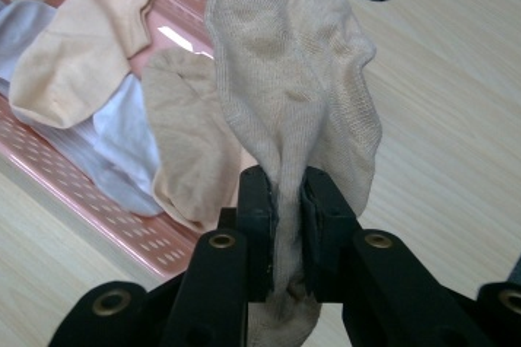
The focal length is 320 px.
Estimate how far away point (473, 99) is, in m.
0.315
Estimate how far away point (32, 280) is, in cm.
28.4
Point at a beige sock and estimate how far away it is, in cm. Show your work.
Location: (72, 69)
Opposite edges: (47, 27), (119, 82)
Size in the image = sqrt((119 - 47)**2 + (82 - 27)**2) = 91 px
Actual size ~ 8.2 cm
Distance = focal length * actual size / size in the image = 320 * 8.2 / 91 = 28.8 cm
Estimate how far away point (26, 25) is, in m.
0.290
